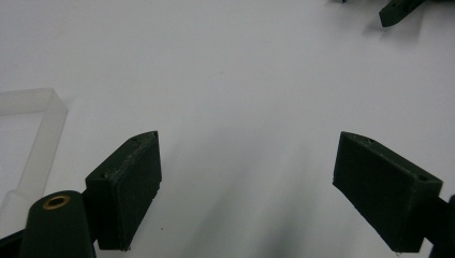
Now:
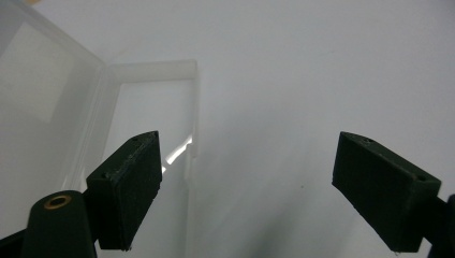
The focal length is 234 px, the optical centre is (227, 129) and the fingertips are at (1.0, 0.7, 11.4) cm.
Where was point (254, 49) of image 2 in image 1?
[136, 75]
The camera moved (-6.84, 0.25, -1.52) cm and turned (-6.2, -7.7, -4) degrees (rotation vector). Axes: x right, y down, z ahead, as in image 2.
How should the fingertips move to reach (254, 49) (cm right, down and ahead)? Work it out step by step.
Match in image 1: (136, 75)
Lens distortion: small
Without the rotation = (136, 75) rotated by (6.2, 7.7, 4) degrees = (173, 45)
Shift in x = 173 - 254 = -81 px
Pixels from centre = 173 - 227 = -54 px
Depth = (focal length × move right - pixels from centre × move ahead) / shift = (234 × (-6.84) - (-54) × (-1.52)) / (-81) = (-1600.56 - 82.08) / (-81) = -1682.64 / (-81) = 20.8 cm
Right of the camera = (x - centre x) × depth / focal length = (254 - 227) × 20.8 / 234 = 2.4 cm
Down from the camera = (y - centre y) × depth / focal length = (49 - 129) × 20.8 / 234 = -7.1 cm
Offset = (right, down, depth) - fingertips = (2.4, -7.1, 20.8) - (1.0, 0.7, 11.4) = (1.4, -7.8, 9.4) cm
Would closing now pinch that exact spot? no
